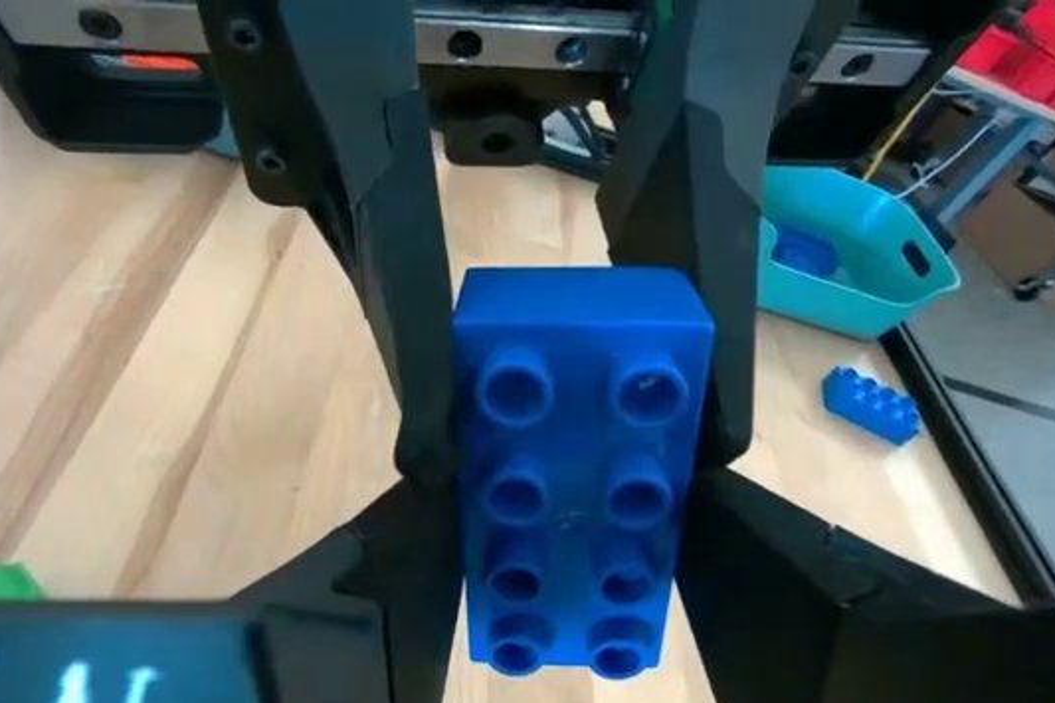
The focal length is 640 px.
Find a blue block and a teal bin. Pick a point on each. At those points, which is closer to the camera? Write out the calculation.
Blue block: at (582, 339), depth ≈ 7.8 cm
Teal bin: at (895, 276), depth ≈ 53.9 cm
Depths: 7.8 < 53.9
Answer: blue block
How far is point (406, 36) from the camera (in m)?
0.08
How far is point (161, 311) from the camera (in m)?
0.32
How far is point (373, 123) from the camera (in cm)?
8.0
